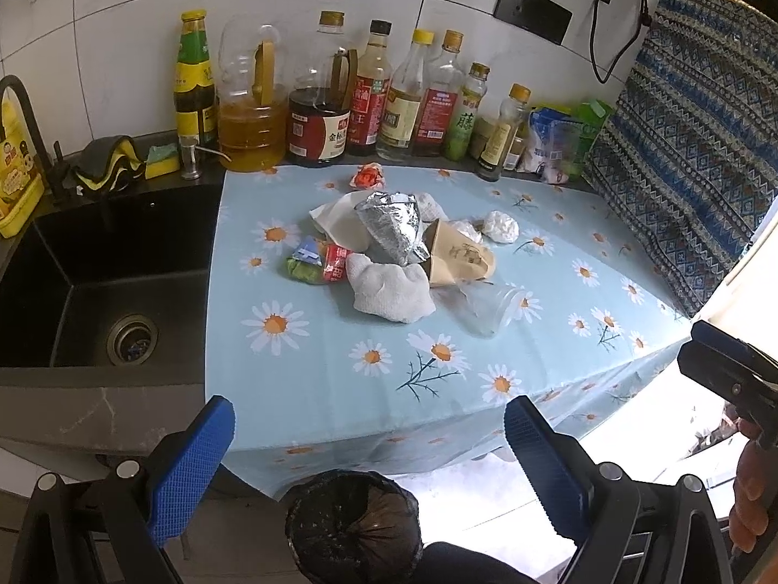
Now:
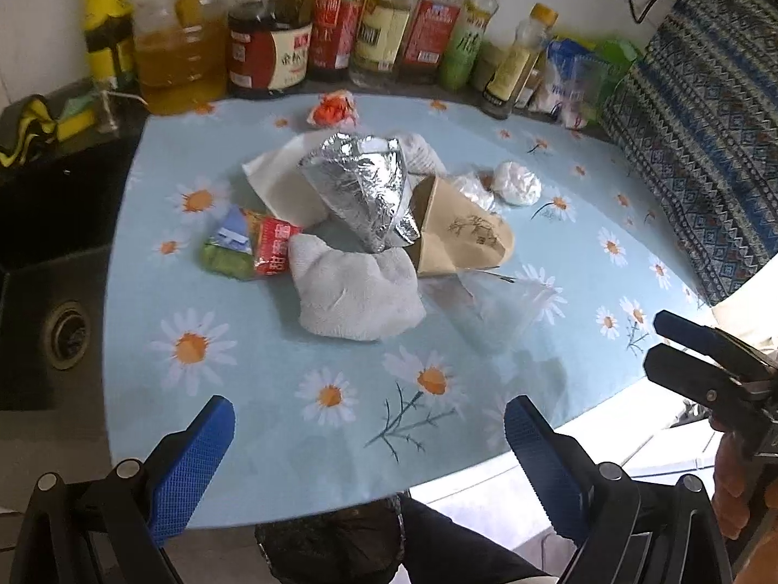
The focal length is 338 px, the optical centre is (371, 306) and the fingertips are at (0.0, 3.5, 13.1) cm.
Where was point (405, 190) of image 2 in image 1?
[420, 227]
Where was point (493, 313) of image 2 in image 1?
[484, 311]
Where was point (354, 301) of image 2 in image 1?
[389, 292]
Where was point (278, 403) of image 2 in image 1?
[337, 360]
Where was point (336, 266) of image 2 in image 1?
[377, 272]
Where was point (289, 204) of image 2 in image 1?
[345, 236]
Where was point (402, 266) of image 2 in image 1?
[419, 274]
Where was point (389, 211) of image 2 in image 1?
[409, 239]
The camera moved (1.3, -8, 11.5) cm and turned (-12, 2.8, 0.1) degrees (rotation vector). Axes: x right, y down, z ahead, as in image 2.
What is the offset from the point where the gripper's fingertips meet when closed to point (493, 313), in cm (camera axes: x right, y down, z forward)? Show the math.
Match in image 1: (484, 311)
Lens distortion: small
Corrected for the turn = (484, 311) rotated by (12, -2.8, -0.1) degrees = (468, 240)
Disparity in y = 240 − 313 = -73 px
Pixels from centre = 240 − 306 = -66 px
Depth = (focal length × move down − pixels from centre × move ahead) ÷ disparity = (338 × (-8) − (-66) × 11.5) ÷ (-73) = (-2704 − (-759)) ÷ (-73) = -1945 ÷ (-73) = 26.6 cm
Right of the camera ≈ 10.0 cm
Down from the camera ≈ 0.5 cm
Offset = (right, down, depth) − fingertips = (10.0, 0.5, 26.6) − (0.0, 3.5, 13.1) = (10.0, -3.0, 13.5) cm
Between the fingers? no
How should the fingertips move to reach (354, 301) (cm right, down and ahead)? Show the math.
Match in image 1: (389, 292)
Lens distortion: small
Corrected for the turn = (389, 292) rotated by (12, -2.8, -0.1) degrees = (373, 219)
Disparity in y = 219 − 301 = -82 px
Pixels from centre = 219 − 306 = -87 px
Depth = (focal length × move down − pixels from centre × move ahead) ÷ disparity = (338 × (-8) − (-87) × 11.5) ÷ (-82) = (-2704 − (-1000.5)) ÷ (-82) = -1703.5 ÷ (-82) = 20.8 cm
Right of the camera = (x − centre x) × depth ÷ focal length = (354 − 371) × 20.8 ÷ 338 = -1.0 cm
Down from the camera = (y − centre y) × depth ÷ focal length = (301 − 306) × 20.8 ÷ 338 = -0.3 cm
Offset = (right, down, depth) − fingertips = (-1.0, -0.3, 20.8) − (0.0, 3.5, 13.1) = (-1.0, -3.8, 7.7) cm
Between the fingers? no
